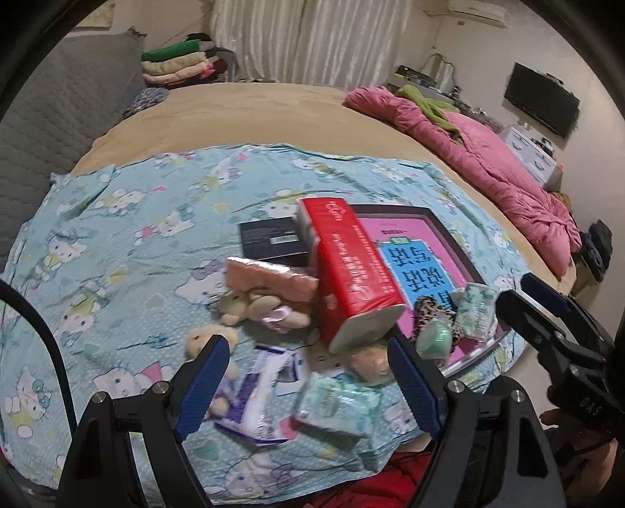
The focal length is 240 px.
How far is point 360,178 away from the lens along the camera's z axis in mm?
539

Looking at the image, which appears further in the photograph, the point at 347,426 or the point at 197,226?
the point at 197,226

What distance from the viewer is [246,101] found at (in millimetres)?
868

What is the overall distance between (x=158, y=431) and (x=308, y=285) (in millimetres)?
205

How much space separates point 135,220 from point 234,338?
305 millimetres

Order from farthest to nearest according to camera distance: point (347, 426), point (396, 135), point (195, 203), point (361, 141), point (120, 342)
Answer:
point (396, 135) → point (361, 141) → point (195, 203) → point (120, 342) → point (347, 426)

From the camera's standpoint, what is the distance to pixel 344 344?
257 mm

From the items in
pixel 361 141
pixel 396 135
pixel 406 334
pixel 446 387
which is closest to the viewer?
pixel 446 387

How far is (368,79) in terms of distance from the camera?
2272 millimetres

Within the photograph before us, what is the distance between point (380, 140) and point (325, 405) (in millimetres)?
870

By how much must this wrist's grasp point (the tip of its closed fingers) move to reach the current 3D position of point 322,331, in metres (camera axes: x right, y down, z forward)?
(0.014, 0.033, 0.142)

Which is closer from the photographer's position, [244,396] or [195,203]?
[244,396]

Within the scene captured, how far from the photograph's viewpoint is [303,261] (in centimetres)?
27.7

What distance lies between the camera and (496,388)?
0.269 m

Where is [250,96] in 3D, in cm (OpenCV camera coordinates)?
(-30.0, -88.7, 94.0)

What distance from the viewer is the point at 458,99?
5.981 feet

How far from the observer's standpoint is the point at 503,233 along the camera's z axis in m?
0.511

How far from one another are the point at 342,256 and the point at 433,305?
0.155 m

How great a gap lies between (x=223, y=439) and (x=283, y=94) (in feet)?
4.691

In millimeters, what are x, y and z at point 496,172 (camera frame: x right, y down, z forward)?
(702, -379, 642)

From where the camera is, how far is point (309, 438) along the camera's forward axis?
0.673 feet

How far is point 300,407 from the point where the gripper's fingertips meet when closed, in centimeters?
11.8

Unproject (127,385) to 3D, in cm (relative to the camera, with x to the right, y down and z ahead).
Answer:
(-20.3, 12.4, 18.8)

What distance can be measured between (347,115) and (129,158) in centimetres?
89.9

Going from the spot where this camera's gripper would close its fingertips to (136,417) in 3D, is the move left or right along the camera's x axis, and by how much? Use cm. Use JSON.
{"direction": "left", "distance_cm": 6.1}

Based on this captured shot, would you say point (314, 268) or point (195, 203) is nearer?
point (314, 268)

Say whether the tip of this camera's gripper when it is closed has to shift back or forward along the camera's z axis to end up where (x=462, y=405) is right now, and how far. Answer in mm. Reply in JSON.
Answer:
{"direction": "back", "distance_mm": 70}
